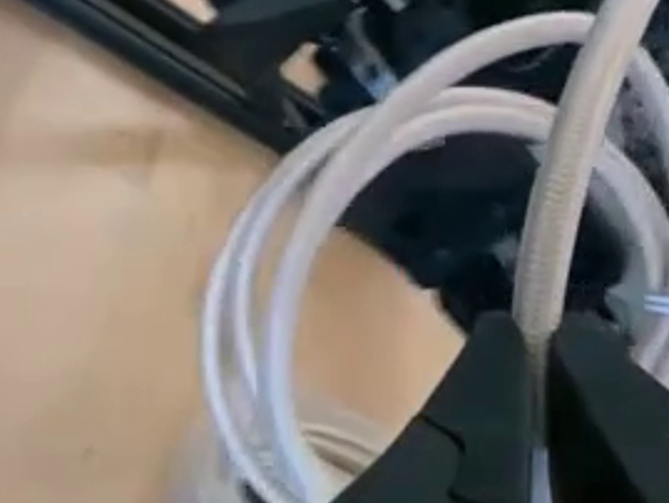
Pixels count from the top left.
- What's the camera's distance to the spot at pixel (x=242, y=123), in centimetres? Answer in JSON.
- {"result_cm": 65.1}
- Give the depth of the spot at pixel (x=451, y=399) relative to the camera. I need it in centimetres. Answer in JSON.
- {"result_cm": 7.9}
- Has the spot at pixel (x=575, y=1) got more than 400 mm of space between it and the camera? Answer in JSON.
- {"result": false}
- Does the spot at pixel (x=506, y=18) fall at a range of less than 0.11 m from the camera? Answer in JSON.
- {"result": false}
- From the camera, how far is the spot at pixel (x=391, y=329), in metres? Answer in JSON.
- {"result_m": 0.649}
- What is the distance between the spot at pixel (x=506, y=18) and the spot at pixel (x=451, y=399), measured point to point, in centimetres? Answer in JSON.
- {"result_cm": 22.1}
